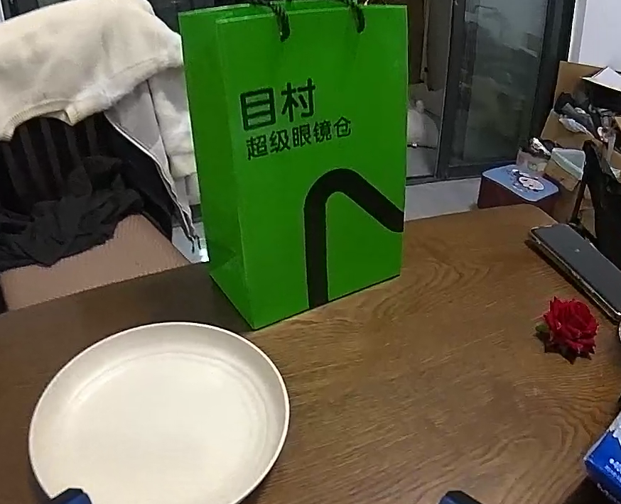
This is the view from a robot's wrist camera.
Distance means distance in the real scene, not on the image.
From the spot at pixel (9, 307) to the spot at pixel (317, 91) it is 83.6 centimetres.
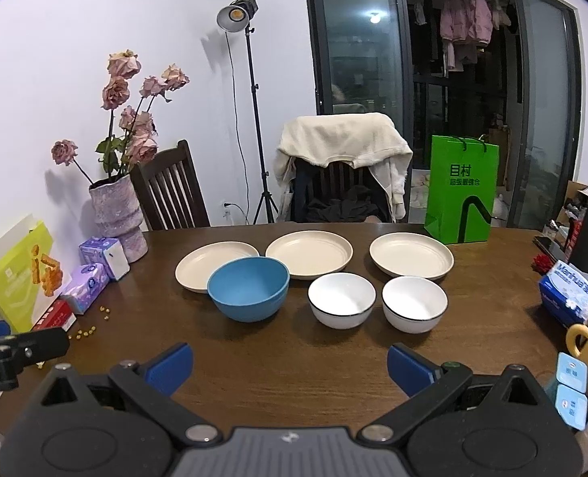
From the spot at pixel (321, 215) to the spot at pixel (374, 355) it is 108.5 centimetres.
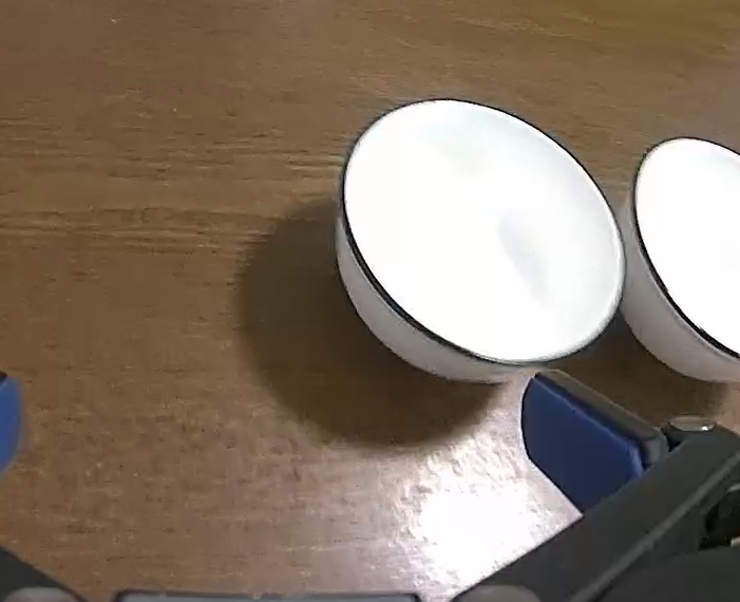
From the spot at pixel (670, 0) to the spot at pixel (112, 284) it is 45.6 centimetres.
